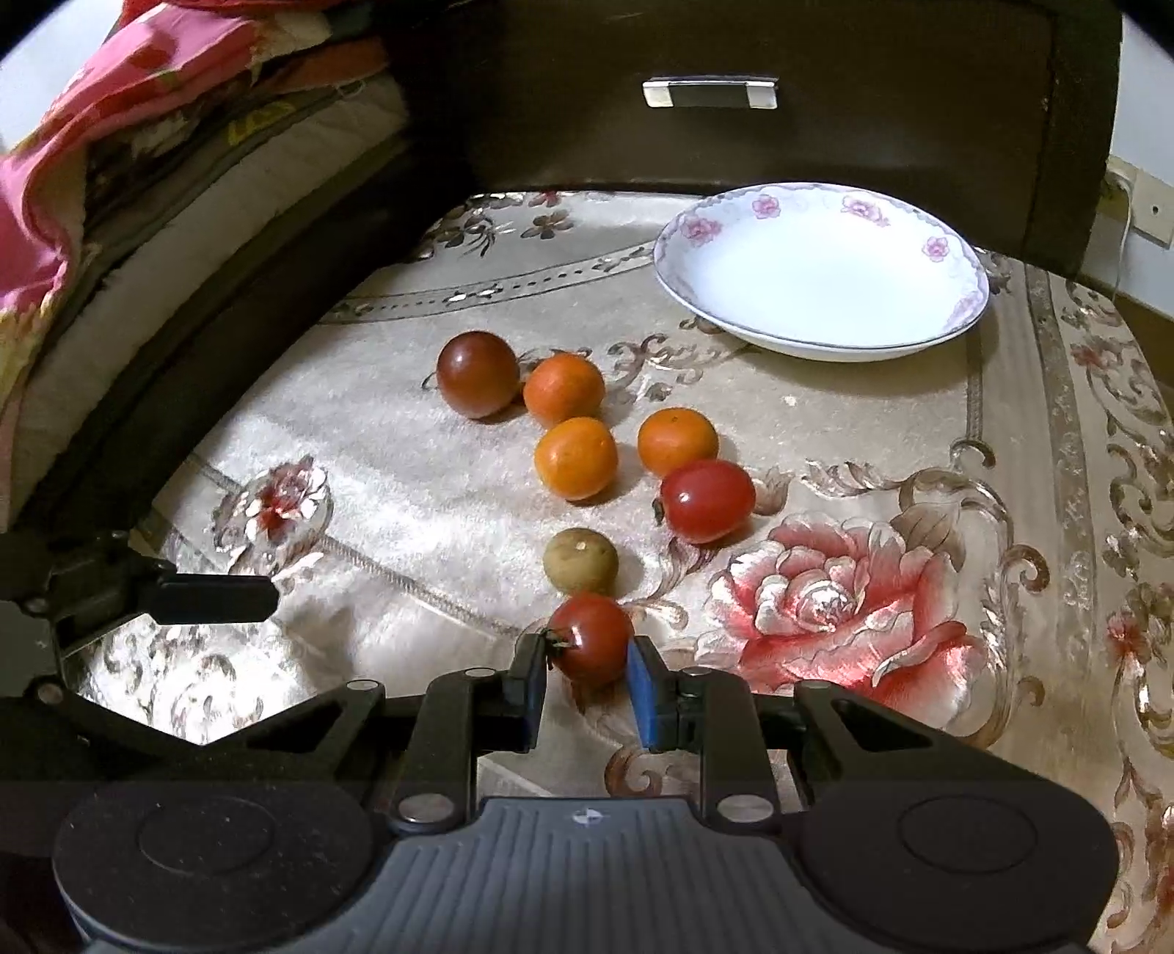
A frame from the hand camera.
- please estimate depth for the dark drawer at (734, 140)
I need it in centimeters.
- approx. 29.8 cm
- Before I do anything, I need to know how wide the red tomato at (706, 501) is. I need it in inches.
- approx. 1.3 in
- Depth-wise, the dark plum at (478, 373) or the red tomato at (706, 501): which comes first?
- the red tomato
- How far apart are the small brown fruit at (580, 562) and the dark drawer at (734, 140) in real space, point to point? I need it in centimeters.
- approx. 31.5 cm
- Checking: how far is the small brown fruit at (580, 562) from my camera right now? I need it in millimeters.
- approx. 179 mm
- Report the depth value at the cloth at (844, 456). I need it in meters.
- approx. 0.202 m
